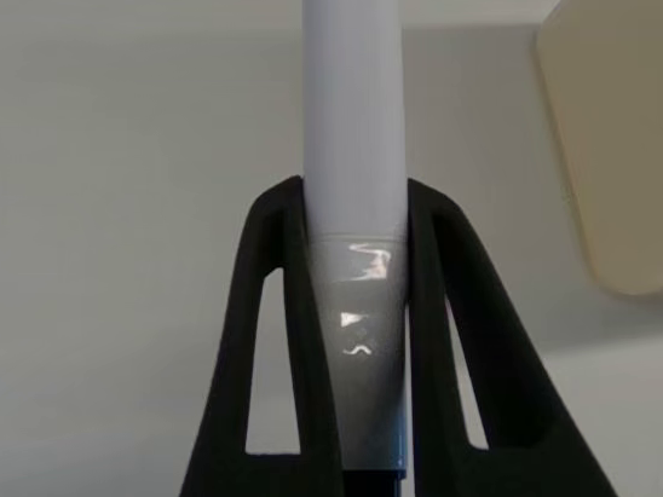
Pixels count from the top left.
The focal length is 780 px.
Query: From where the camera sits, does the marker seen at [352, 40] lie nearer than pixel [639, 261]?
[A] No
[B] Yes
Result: B
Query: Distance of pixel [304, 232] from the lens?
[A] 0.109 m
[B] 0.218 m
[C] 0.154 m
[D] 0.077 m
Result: A
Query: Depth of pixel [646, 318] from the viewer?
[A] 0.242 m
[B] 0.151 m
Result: A
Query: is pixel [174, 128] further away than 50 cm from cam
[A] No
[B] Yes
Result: A
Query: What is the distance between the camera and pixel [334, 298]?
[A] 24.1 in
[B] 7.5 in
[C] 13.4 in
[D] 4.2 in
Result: D
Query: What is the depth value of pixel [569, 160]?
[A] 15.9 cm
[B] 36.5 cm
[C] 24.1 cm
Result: C
